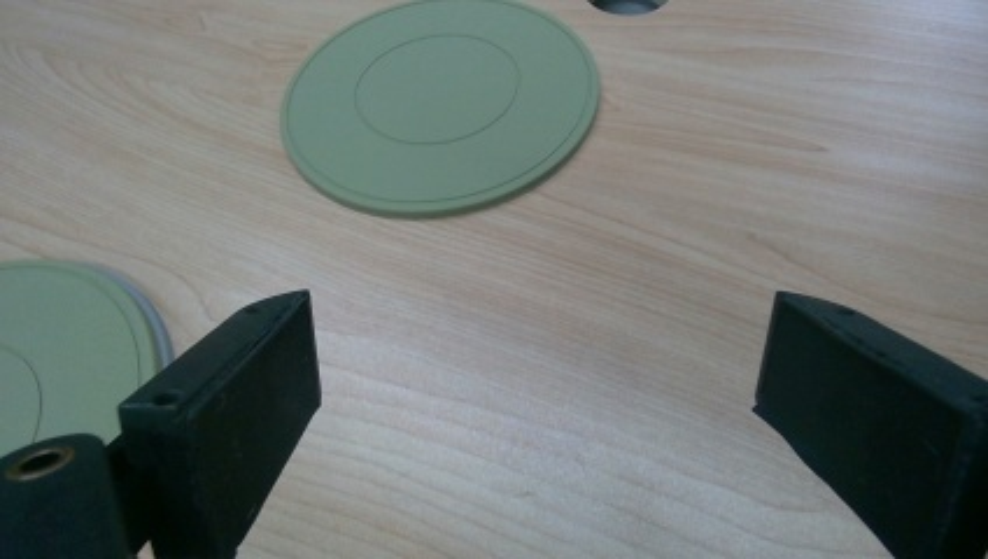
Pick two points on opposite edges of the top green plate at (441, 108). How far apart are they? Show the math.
Actual size ≈ 16.0 cm
Edge pixels: (283, 108), (595, 108)
Size in pixels = 595 - 283 = 312 px
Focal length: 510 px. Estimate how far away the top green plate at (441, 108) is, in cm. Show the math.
Distance = focal length · actual size / size in pixels = 510 · 16.0 / 312 = 26.2 cm
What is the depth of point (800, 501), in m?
0.154
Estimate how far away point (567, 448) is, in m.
0.167
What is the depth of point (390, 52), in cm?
28.1
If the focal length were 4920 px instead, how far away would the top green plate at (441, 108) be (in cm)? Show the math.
Distance = focal length · actual size / size in pixels = 4920 · 16.0 / 312 = 252.3 cm
